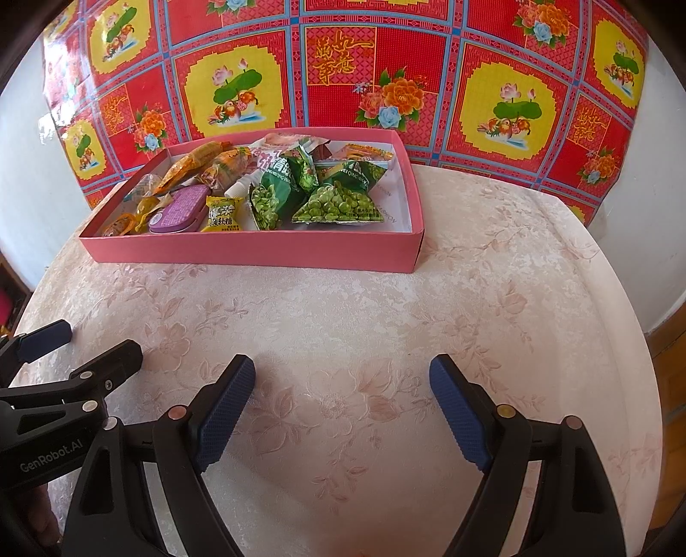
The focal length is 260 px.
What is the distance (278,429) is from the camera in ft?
0.334

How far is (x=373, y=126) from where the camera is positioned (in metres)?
0.234

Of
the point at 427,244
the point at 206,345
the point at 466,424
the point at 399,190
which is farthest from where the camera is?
the point at 399,190

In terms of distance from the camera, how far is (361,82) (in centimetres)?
19.6

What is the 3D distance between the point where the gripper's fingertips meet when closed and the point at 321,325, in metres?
0.022

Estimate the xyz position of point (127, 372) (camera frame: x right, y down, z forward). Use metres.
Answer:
(-0.113, 0.044, 0.098)

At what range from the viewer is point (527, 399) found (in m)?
0.105

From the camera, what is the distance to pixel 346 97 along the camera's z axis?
0.691 feet

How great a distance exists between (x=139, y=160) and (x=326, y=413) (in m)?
0.393

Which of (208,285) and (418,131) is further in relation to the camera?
(418,131)

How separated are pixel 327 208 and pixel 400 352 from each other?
97 millimetres

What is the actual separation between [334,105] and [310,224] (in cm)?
14.5

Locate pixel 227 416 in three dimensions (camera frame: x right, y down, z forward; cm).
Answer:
(-4.2, 4.6, 8.0)

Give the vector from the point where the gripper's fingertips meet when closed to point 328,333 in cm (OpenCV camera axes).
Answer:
(-0.9, -1.3, 0.3)

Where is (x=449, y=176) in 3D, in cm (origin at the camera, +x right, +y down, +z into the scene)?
(10.9, -11.4, 23.9)

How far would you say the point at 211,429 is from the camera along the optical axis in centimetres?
6.7

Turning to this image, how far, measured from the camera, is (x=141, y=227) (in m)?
0.174

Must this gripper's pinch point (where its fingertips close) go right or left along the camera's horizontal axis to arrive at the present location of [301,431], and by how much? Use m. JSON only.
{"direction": "left", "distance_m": 0.020}

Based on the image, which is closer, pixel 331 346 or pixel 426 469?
pixel 426 469

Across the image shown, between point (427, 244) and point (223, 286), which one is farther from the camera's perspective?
point (427, 244)

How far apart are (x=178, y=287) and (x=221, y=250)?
41 millimetres

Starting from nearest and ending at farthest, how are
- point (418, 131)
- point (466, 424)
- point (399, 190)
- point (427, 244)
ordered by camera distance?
point (466, 424) → point (427, 244) → point (399, 190) → point (418, 131)

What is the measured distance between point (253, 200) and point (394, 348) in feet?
0.452

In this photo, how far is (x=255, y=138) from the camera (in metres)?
0.246

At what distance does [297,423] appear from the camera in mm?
104

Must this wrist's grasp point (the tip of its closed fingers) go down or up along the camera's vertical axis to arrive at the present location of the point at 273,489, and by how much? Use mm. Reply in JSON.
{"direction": "down", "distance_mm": 49}

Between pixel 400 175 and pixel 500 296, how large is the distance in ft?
0.430
